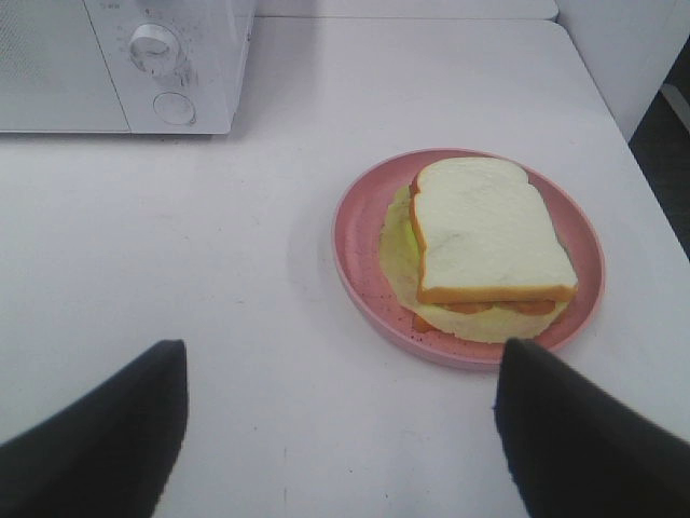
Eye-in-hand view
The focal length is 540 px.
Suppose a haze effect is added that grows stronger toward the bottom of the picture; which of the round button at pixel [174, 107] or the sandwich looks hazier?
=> the sandwich
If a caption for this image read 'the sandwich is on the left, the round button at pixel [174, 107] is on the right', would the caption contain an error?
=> yes
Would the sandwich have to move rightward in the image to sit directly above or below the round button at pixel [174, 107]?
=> no
